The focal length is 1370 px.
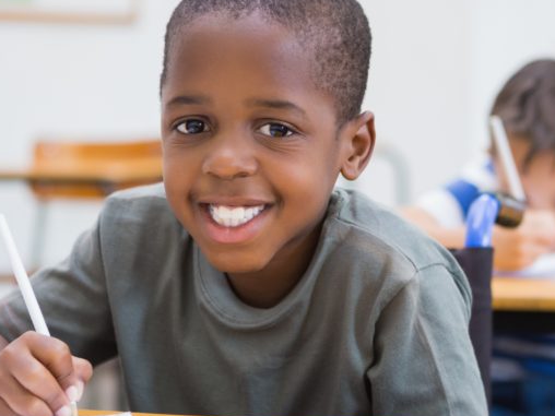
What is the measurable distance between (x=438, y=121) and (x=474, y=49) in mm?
283

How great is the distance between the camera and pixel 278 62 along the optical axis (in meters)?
1.02

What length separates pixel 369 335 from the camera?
3.42 ft

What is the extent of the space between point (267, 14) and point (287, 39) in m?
0.03

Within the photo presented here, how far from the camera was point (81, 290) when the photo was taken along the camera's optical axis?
3.92ft

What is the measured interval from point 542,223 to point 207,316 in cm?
64

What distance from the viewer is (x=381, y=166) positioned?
4971mm

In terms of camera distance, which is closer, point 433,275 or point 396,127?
point 433,275

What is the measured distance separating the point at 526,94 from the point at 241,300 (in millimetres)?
798

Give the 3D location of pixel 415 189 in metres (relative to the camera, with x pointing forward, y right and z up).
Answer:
(4.90, 0.50, 0.07)

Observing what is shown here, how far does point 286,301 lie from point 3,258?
11.9 ft

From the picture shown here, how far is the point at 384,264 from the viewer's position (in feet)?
3.44

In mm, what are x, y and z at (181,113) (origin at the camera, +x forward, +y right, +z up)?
(1028, -71, 71)

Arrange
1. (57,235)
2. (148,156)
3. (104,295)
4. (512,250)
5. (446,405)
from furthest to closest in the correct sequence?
(57,235) → (148,156) → (512,250) → (104,295) → (446,405)

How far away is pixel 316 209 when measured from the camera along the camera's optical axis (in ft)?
3.49

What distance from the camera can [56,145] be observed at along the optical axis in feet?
13.0

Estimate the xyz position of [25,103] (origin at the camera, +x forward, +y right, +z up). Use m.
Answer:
(4.57, -0.83, 0.35)

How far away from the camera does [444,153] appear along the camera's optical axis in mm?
4820

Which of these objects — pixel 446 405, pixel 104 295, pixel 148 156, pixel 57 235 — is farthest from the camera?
pixel 57 235

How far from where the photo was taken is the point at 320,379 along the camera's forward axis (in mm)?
1070

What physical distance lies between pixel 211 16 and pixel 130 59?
3.98 metres

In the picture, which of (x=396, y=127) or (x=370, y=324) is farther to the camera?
(x=396, y=127)

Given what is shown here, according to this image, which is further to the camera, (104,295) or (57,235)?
(57,235)
